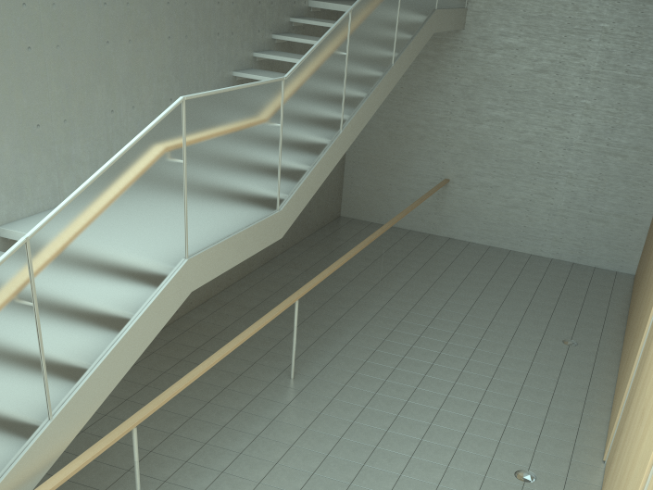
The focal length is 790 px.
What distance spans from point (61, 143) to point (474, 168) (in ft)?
23.5

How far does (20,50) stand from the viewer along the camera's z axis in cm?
630

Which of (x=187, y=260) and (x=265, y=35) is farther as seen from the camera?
(x=265, y=35)

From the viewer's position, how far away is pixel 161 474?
5937 mm

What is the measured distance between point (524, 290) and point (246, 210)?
18.1 ft

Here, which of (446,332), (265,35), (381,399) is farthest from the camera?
(265,35)

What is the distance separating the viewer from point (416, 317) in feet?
31.4

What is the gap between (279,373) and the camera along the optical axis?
25.6ft

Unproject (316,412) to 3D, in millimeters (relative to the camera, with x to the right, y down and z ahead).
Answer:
(-101, 1479, 7097)

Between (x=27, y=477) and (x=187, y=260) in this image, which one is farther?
(x=187, y=260)

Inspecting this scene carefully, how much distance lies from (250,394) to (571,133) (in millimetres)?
6802

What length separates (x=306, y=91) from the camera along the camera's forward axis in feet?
23.7

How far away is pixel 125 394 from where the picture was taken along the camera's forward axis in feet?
23.4

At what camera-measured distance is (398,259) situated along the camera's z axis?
38.1 ft

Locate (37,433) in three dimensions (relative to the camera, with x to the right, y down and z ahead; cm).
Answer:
(-162, 102, 435)

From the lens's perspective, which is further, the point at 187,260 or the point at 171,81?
the point at 171,81

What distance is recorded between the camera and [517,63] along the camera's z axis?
12.0m

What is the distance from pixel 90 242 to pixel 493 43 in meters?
8.66

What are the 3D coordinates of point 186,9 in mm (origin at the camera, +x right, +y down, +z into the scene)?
(-1278, -2058, 8319)

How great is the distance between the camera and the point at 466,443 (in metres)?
6.78

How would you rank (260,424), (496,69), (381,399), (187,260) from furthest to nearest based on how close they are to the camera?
1. (496,69)
2. (381,399)
3. (260,424)
4. (187,260)

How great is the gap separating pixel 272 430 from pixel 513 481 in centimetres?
211

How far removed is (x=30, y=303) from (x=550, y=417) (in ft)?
16.5
